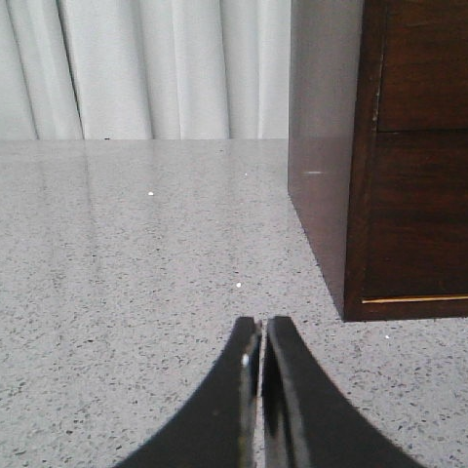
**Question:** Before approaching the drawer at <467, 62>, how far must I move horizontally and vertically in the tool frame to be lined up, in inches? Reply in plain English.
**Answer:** To line the gripper up with the drawer at <467, 62> in its own frame, it should move 4.1 in to the right and 2.3 in up.

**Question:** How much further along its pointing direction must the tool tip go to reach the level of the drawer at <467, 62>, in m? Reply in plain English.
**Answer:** In the gripper's forward direction, the gap from the tips to the drawer at <467, 62> measures 0.154 m.

